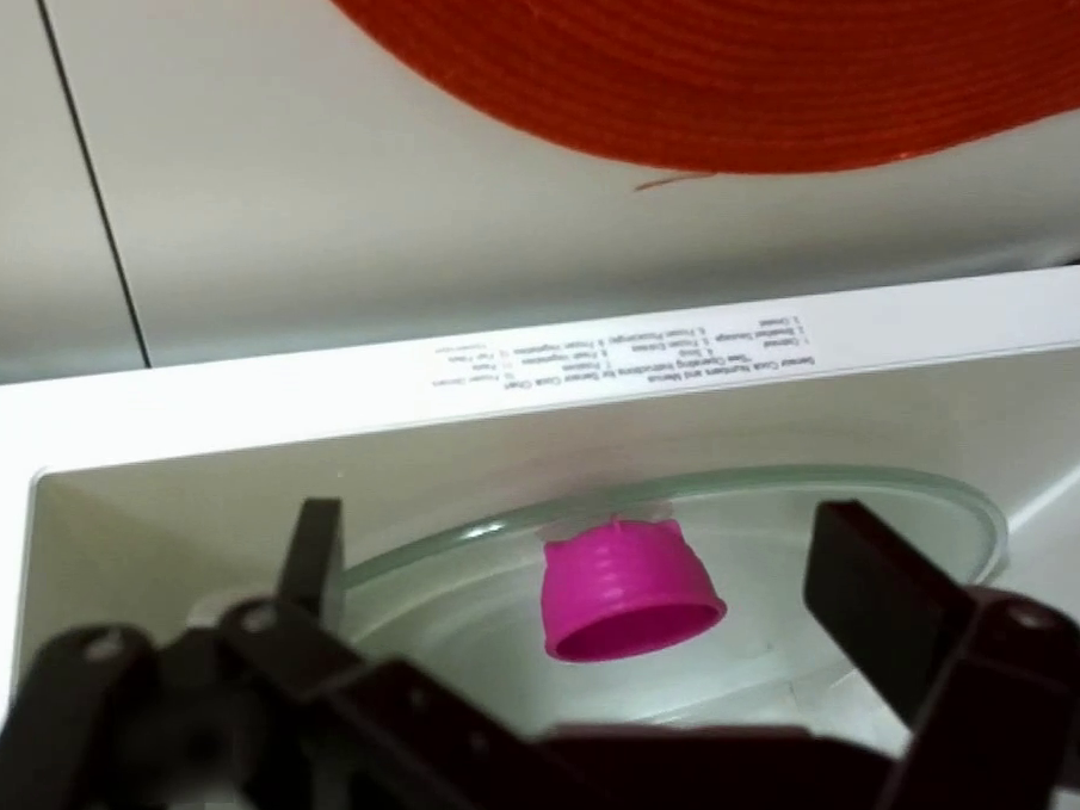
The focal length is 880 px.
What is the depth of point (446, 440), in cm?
27.2
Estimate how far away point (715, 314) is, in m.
0.28
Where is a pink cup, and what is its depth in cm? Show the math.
Pixel: (629, 594)
Endpoints: (542, 616), (701, 563)
Size in pixels = sqrt((701 - 542)^2 + (616 - 563)^2) = 168 px
Physical size ≈ 5.3 cm
Distance = focal length * physical size / size in pixels = 880 * 5.3 / 168 = 27.8 cm
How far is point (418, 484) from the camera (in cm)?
29.2
